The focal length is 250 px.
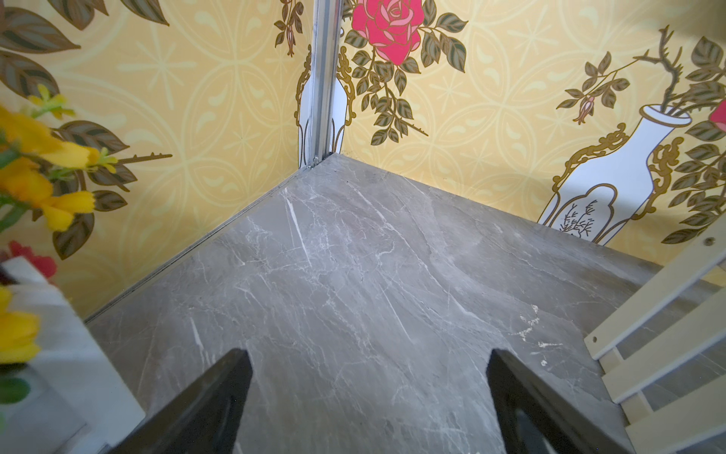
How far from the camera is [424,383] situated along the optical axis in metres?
0.209

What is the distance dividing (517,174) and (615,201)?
16.6cm

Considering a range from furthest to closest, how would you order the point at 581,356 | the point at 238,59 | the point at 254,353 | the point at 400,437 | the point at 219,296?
the point at 238,59, the point at 581,356, the point at 219,296, the point at 254,353, the point at 400,437

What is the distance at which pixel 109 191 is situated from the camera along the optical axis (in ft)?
0.743

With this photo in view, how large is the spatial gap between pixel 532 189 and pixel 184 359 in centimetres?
55.9

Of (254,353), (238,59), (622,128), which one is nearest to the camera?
(254,353)

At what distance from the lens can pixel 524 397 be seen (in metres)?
0.075

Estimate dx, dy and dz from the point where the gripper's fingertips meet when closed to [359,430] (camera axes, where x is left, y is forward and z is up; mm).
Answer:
(4, 81, -87)

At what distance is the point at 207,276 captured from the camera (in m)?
0.247

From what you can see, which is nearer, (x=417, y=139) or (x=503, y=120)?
(x=503, y=120)

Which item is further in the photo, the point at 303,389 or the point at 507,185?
the point at 507,185

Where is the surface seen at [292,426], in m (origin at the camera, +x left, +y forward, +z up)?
(0.049, 0.171, -0.130)

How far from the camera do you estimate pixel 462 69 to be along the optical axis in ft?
1.402

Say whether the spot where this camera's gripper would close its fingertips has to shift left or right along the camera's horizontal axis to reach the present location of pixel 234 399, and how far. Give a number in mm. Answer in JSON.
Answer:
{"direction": "left", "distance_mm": 47}

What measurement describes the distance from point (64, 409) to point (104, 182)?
176 millimetres

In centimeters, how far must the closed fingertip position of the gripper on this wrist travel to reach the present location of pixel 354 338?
14.1

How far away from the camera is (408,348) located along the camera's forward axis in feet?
0.753

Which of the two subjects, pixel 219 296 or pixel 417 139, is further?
pixel 417 139

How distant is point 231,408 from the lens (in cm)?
8.9

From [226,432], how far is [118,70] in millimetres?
265

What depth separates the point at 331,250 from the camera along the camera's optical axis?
1.013 feet

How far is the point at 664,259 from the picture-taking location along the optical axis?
46.0cm

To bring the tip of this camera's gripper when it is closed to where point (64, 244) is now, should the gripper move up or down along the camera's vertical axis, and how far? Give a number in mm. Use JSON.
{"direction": "up", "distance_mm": 31}

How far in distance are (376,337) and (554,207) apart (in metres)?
0.448

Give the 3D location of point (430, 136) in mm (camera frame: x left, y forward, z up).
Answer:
(-128, 495, 153)

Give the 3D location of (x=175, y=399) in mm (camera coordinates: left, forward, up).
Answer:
(51, 68, -46)

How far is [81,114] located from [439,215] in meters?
0.416
